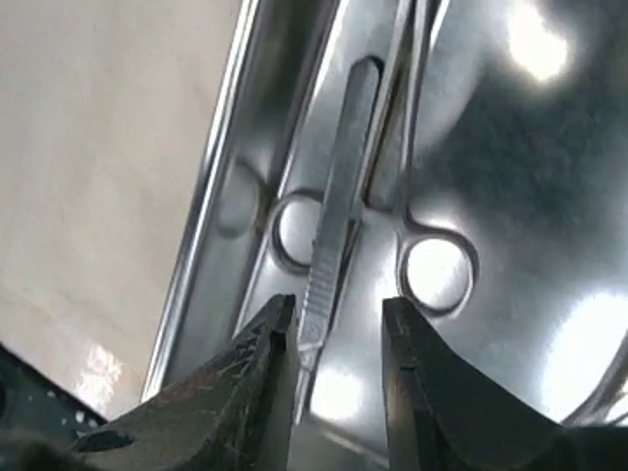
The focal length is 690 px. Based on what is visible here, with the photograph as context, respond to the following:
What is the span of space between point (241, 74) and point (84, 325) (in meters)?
0.143

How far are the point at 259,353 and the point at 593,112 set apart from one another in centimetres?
11.9

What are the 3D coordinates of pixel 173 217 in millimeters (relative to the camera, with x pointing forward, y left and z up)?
(236, 48, 6)

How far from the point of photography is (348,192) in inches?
8.15

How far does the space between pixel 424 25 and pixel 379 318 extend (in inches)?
3.60

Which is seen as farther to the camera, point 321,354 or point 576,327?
point 321,354

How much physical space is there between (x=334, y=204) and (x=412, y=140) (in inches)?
1.24

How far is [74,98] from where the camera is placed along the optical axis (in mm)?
235

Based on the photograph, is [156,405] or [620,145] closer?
[156,405]

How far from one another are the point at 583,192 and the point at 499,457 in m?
0.135

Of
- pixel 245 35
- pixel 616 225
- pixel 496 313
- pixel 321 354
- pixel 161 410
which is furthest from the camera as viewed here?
pixel 321 354

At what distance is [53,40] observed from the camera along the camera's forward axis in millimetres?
230

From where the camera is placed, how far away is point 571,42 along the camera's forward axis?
0.173 meters

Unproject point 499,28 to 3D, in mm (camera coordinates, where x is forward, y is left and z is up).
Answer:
(179, -50, 56)

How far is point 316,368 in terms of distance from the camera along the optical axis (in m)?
0.233

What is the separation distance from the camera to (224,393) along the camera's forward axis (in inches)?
3.63

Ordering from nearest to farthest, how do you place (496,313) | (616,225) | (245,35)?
(245,35) < (616,225) < (496,313)

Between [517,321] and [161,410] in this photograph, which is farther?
[517,321]

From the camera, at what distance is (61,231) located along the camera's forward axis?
0.255 metres

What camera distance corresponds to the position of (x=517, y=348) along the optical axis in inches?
8.06

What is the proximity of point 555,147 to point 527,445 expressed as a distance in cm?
12.9

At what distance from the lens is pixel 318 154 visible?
209 mm

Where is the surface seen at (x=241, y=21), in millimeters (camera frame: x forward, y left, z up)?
(159, 17, 50)
